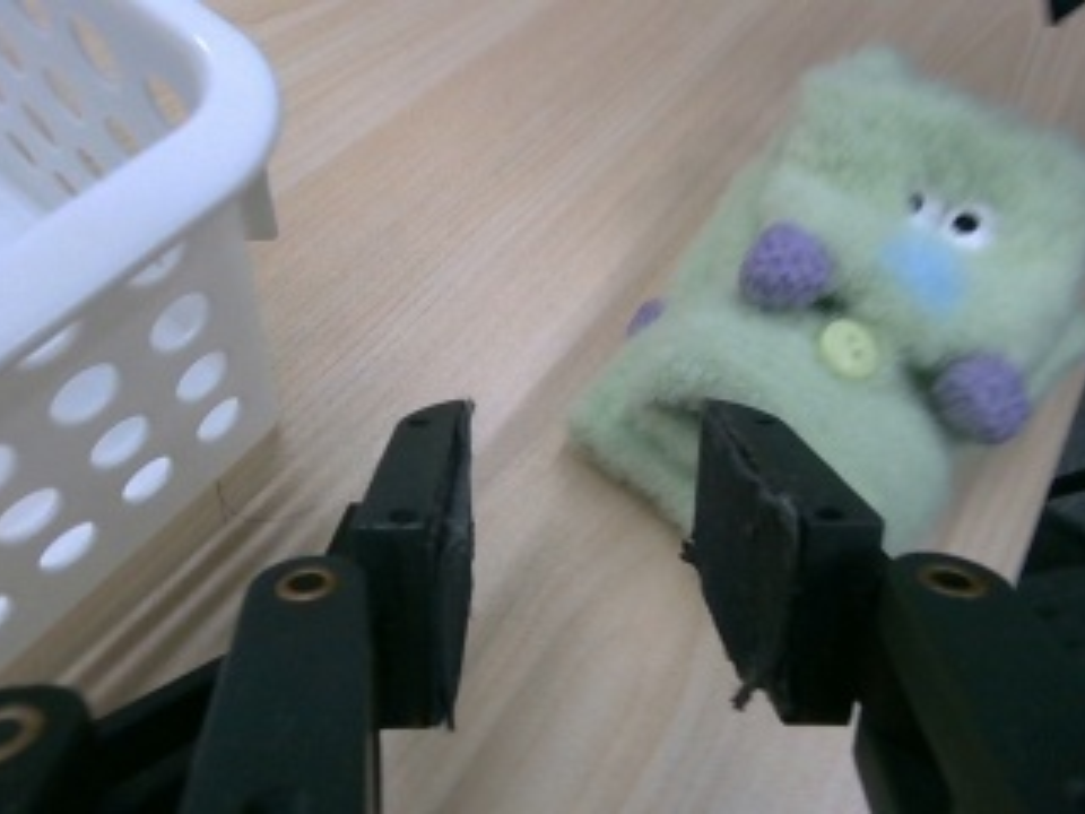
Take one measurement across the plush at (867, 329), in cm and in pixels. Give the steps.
Actual span: about 7.3 cm
Endpoints: (713, 217), (1015, 436)
Apparent span = sqrt((1015 - 713)^2 + (436 - 217)^2) = 373 px
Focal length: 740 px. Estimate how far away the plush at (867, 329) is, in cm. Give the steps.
Depth = focal length * actual span / apparent span = 740 * 7.3 / 373 = 14.5 cm
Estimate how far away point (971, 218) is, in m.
0.142
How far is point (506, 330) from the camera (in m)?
0.173
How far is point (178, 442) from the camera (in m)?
0.120
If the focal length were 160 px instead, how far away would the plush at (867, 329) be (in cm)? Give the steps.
Depth = focal length * actual span / apparent span = 160 * 7.3 / 373 = 3.1 cm
